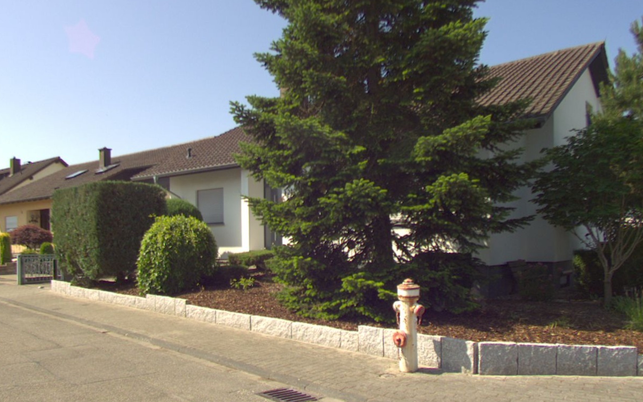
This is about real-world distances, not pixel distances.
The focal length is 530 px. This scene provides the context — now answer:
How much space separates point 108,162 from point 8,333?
25.5 meters

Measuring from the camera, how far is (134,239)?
1355 cm

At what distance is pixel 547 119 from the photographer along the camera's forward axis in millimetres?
11488

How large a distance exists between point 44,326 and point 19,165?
45.5m

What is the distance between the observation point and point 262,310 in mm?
9414

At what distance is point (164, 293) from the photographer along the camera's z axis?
11.9m

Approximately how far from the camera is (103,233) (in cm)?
1307

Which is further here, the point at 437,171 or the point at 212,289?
the point at 212,289

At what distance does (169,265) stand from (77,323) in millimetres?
2361

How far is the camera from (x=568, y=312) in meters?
9.06

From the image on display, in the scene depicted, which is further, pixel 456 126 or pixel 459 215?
pixel 456 126

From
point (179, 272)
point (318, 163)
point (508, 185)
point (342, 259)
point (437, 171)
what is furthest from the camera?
point (179, 272)

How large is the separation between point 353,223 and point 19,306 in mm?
9627

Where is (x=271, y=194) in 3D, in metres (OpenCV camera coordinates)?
(-1.62, -0.21, 16.96)

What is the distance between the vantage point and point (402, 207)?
7989 mm

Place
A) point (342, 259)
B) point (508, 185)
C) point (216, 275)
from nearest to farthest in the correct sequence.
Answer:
1. point (342, 259)
2. point (508, 185)
3. point (216, 275)

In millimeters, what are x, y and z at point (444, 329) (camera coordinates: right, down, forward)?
(1629, 1676, 7231)

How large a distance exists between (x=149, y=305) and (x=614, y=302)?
348 inches

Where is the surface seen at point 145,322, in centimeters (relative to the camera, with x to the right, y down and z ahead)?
(-339, 226, 986)

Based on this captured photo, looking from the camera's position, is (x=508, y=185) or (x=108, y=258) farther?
(x=108, y=258)

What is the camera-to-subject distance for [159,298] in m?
11.5

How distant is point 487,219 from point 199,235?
6.52m

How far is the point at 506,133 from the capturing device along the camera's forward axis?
9.19 metres
